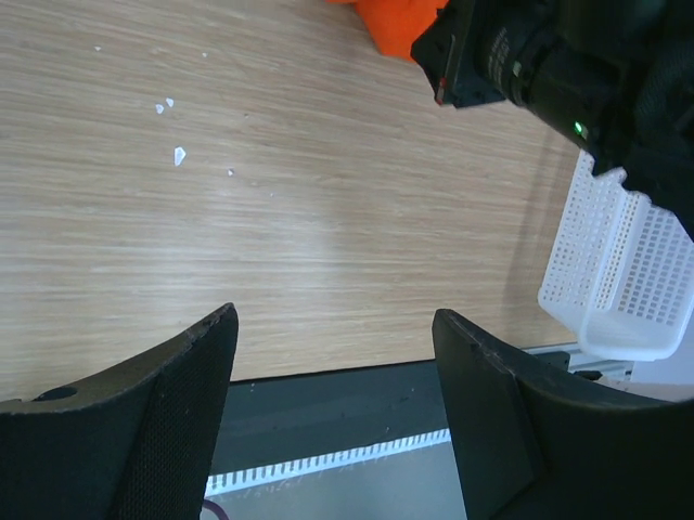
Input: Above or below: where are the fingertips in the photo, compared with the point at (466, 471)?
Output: above
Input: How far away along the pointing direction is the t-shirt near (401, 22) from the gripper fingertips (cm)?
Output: about 36.8 cm
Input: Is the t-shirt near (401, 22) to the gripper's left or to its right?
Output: right
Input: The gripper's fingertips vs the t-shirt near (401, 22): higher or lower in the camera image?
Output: lower
